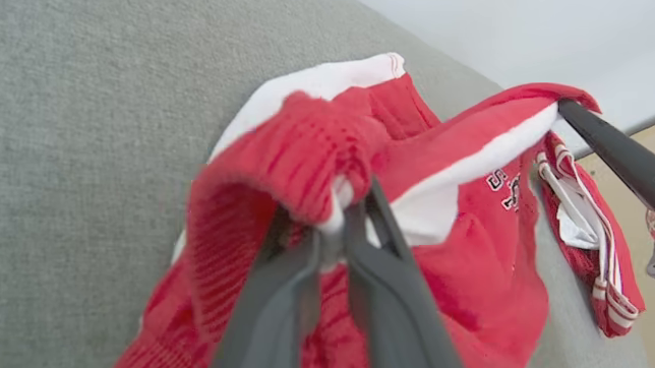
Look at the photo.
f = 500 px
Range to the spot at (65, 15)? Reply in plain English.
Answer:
The distance between the lens and the spot at (65, 15) is 7.1 inches.
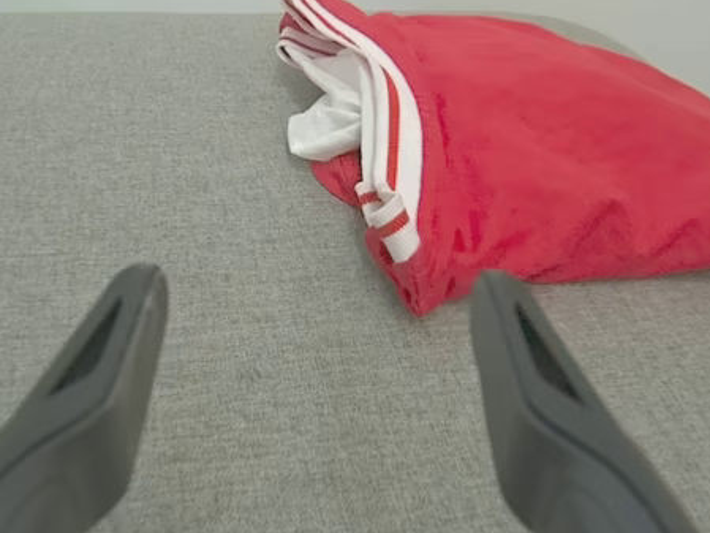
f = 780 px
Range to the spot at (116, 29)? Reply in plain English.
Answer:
The distance between the lens and the spot at (116, 29) is 15.2 inches.
